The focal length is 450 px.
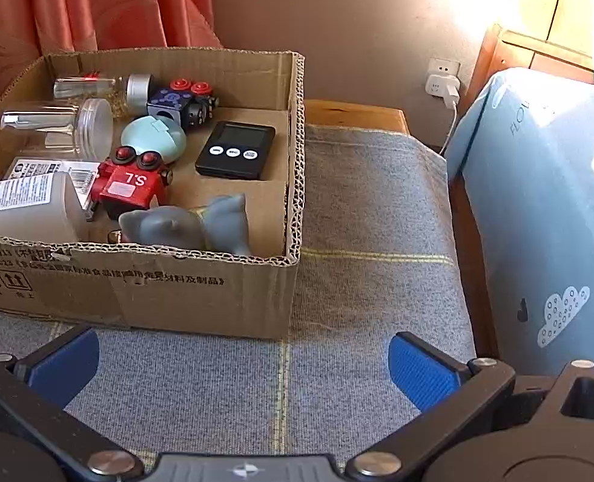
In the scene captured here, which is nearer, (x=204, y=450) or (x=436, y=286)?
(x=204, y=450)

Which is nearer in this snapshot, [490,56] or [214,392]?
[214,392]

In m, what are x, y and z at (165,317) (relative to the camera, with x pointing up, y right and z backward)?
(-0.045, -0.076, -0.253)

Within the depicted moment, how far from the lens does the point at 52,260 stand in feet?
0.705

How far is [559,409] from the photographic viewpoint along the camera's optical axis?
0.069 metres

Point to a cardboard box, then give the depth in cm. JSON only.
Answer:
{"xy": [152, 291], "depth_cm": 23.2}

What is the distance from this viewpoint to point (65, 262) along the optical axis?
0.704 feet

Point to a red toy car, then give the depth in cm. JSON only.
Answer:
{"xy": [131, 184], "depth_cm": 29.1}

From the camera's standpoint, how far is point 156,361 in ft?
0.846

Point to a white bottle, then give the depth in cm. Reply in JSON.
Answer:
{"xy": [16, 210], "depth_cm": 22.8}

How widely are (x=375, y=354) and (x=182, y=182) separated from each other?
19.1 cm

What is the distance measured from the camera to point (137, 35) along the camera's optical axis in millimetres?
670

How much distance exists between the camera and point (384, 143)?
1.404 feet

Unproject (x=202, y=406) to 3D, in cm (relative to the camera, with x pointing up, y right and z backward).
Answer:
(-9.6, -5.3, -24.4)

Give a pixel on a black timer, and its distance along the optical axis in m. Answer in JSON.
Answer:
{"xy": [237, 149], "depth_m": 0.357}

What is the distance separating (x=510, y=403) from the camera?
84 mm

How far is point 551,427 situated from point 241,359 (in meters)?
0.221

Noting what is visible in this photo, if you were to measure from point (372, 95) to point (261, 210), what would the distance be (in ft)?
3.150

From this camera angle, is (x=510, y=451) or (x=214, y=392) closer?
(x=510, y=451)

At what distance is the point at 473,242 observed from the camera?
94.2 cm

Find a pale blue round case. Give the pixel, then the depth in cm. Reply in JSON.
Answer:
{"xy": [156, 138], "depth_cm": 34.0}

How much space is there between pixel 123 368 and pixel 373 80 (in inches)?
42.16
